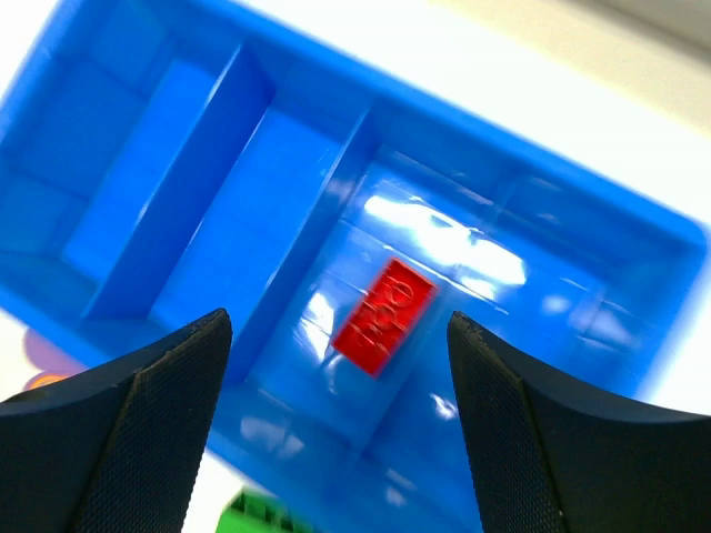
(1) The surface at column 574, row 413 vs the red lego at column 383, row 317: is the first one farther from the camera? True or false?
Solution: false
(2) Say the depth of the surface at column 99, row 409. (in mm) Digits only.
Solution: 75
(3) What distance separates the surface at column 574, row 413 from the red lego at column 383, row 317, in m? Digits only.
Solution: 0.185
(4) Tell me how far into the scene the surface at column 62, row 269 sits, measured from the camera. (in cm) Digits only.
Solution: 28.6
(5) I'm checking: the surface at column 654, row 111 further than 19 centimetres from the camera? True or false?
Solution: true
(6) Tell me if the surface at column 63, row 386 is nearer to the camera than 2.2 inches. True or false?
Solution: false
